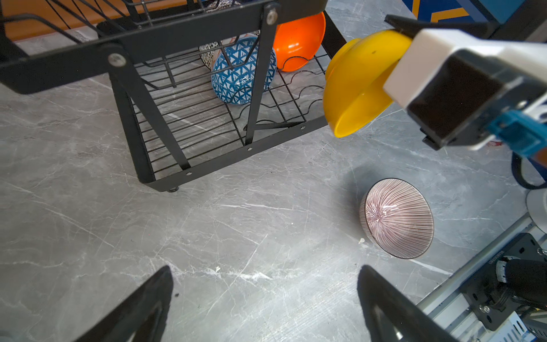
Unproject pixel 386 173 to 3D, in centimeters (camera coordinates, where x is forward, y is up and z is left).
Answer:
(37.7, -1.1, -23.3)

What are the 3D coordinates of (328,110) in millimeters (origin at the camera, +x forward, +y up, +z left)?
(208, 59, -66)

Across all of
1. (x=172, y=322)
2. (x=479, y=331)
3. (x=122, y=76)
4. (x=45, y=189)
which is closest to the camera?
(x=122, y=76)

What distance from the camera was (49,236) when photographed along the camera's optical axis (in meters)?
0.276

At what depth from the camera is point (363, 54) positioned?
16.9 cm

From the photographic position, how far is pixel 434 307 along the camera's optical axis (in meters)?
0.317

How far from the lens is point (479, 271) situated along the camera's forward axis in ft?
1.117

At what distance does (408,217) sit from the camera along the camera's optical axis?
0.327 meters

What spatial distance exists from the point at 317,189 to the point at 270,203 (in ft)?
0.299

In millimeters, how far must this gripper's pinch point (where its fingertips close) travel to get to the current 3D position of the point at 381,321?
52

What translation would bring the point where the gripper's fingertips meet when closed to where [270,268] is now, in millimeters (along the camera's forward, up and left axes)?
(207, -98, -3)

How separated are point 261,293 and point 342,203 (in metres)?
0.195

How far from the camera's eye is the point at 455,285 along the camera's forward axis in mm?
330

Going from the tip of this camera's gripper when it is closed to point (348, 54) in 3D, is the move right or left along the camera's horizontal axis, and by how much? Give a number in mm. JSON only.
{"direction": "right", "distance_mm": 77}

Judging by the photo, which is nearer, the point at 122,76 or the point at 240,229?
the point at 122,76

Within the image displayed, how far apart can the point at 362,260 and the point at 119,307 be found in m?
0.347

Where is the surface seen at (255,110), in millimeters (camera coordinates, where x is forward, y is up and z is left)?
(214, 60, 15)

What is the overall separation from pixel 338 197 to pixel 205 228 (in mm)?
237

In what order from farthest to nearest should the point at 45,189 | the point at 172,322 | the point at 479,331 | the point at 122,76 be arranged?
the point at 479,331 → the point at 45,189 → the point at 172,322 → the point at 122,76

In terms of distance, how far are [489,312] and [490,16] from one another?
2.022 feet

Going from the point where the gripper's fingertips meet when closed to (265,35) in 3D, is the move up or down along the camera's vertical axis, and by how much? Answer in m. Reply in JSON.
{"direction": "up", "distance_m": 0.137}

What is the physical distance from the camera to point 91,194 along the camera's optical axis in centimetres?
29.9

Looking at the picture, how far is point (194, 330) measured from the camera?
0.875 ft

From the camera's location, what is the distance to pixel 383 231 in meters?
0.332

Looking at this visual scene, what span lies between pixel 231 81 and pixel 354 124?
24.1 cm

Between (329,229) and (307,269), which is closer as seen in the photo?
(307,269)

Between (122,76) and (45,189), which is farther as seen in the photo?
(45,189)
